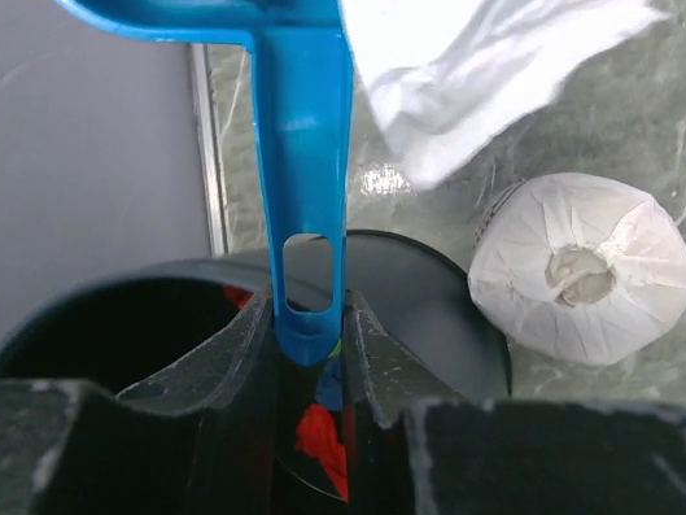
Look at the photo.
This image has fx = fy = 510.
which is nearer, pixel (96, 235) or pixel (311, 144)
Going with pixel (311, 144).
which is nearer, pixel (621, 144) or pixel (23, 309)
Going with pixel (23, 309).
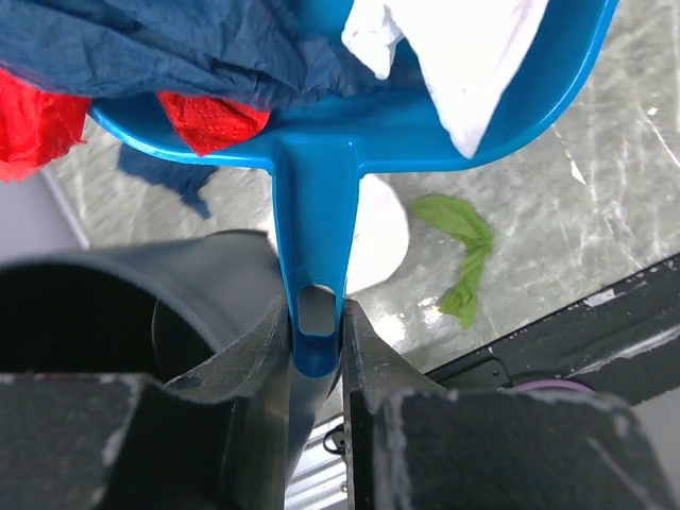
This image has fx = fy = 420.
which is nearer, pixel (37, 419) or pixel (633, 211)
Going with pixel (37, 419).
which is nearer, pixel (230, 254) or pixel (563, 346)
Going with pixel (230, 254).
